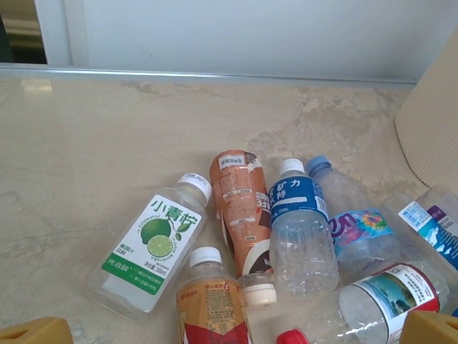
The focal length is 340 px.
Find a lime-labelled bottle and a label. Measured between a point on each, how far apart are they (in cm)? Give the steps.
Lime-labelled bottle: pixel (128, 280), depth ≈ 28.0 cm
Label: pixel (142, 259), depth ≈ 29.5 cm
Offset across the image ≈ 1.7 cm
Depth offset = 29.5 - 28.0 = 1.5 cm
Total distance = √(offset across the image² + depth offset²) = √(1.7² + 1.5²) = 2.3 cm
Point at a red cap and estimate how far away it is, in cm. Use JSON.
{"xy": [291, 343], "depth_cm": 28.8}
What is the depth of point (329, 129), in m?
0.540
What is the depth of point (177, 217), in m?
0.327
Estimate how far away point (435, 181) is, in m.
0.502
